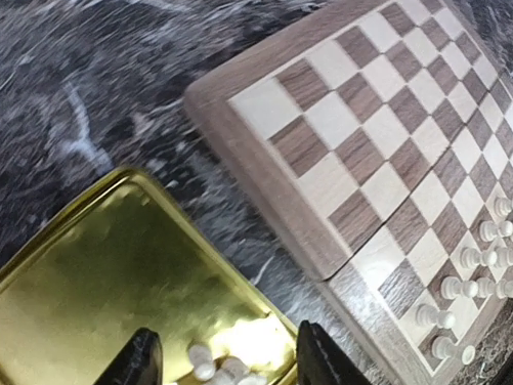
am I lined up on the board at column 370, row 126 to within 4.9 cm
no

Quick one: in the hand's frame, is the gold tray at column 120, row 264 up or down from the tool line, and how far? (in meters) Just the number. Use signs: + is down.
0.053

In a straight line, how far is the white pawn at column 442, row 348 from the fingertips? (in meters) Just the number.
0.190

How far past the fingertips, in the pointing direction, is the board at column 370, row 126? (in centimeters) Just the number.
15.0

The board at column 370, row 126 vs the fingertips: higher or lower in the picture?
higher

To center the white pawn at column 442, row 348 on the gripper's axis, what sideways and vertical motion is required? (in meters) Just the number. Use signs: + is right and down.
0.148, 0.107

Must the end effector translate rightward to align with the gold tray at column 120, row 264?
no

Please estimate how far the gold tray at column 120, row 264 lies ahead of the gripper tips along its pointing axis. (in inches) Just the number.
3.6

